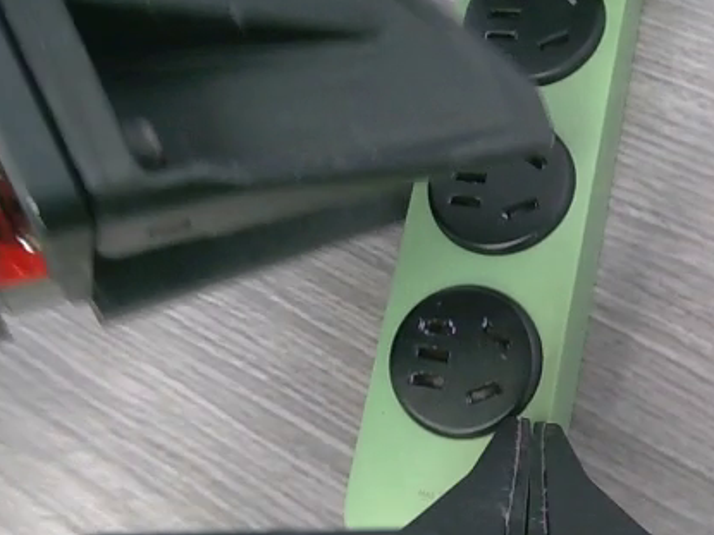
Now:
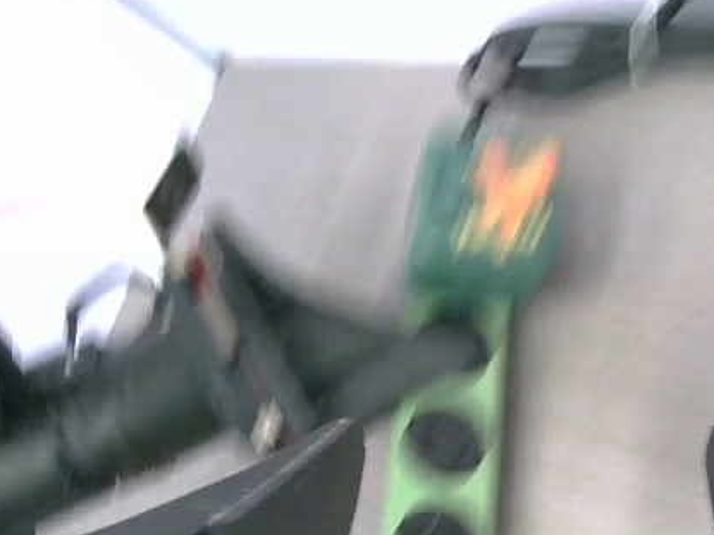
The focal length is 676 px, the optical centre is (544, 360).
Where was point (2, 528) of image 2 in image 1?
out of view
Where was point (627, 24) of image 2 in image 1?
out of view
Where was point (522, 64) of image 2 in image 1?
out of view
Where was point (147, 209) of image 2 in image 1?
out of view
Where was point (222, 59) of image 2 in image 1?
out of view
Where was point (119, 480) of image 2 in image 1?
out of view
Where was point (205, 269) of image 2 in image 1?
out of view
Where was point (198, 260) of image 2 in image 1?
out of view
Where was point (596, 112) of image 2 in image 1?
out of view
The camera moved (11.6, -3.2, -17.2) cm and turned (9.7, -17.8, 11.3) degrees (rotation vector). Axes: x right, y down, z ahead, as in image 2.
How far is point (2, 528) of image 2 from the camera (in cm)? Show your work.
In image 1: out of view, so can't triangulate
Depth by eye ~ 24.6 cm
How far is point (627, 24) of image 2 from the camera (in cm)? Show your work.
In image 1: out of view, so can't triangulate
Depth by eye ~ 32.8 cm
